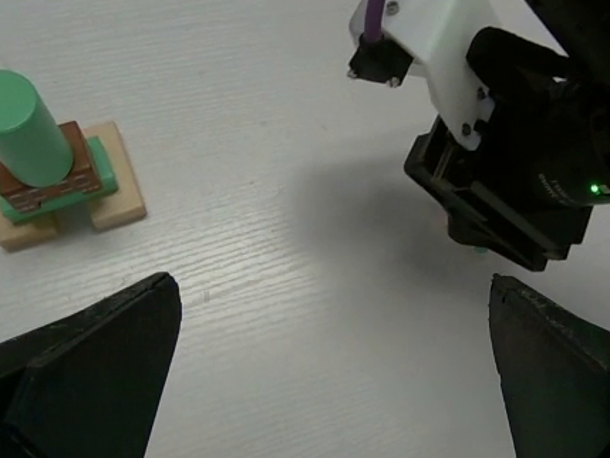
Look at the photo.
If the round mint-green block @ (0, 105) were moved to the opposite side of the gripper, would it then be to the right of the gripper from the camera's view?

Yes

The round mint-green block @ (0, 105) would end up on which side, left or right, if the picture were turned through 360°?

Left

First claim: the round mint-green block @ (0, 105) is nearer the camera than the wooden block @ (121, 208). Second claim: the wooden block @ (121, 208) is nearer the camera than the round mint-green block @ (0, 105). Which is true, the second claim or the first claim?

The first claim

